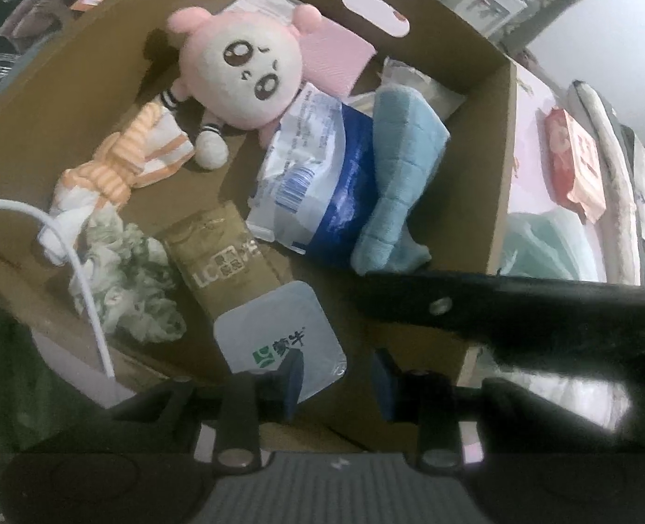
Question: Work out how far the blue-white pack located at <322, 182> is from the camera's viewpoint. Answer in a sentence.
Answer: The estimated depth of the blue-white pack located at <322, 182> from the camera is 22.9 cm.

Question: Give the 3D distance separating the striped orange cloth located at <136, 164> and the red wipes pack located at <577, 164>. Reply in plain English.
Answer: Straight-line distance, the striped orange cloth located at <136, 164> to the red wipes pack located at <577, 164>: 56.5 cm.

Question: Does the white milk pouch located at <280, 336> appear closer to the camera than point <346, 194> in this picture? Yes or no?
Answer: yes

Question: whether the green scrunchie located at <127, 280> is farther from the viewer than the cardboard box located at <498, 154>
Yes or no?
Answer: no

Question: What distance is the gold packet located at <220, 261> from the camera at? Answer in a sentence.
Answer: In this image, the depth of the gold packet located at <220, 261> is roughly 21.1 cm.

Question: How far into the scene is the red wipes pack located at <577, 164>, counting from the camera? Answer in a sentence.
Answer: The camera is separated from the red wipes pack located at <577, 164> by 41.6 cm.

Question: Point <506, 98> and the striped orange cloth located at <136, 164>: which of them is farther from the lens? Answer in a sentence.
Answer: Between the striped orange cloth located at <136, 164> and point <506, 98>, the one that lies farther from the camera is point <506, 98>.

